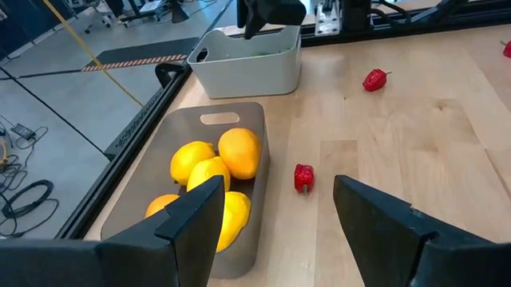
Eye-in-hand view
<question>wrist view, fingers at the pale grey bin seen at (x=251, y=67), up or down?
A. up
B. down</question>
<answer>A.</answer>
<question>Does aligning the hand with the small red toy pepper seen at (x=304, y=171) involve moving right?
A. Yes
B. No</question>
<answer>A.</answer>
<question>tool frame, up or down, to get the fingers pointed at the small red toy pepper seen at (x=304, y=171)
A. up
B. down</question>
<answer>B.</answer>
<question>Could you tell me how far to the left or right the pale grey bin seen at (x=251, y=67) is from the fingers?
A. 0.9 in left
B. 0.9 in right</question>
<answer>A.</answer>
